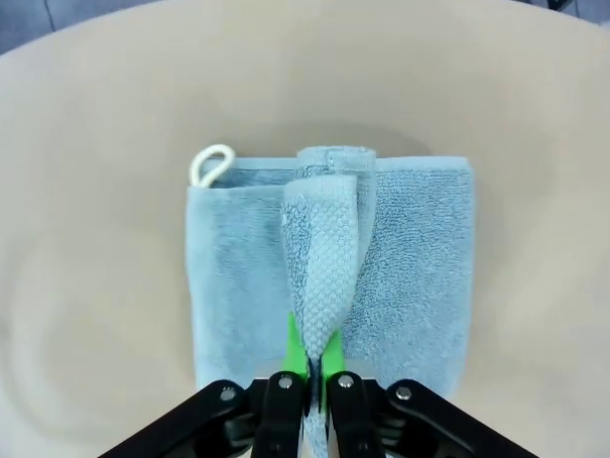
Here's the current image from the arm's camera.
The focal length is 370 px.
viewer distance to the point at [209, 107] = 9 in
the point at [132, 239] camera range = 9 in
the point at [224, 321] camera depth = 9 in
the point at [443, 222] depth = 8 in
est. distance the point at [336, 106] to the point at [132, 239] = 6 in
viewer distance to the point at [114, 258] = 9 in
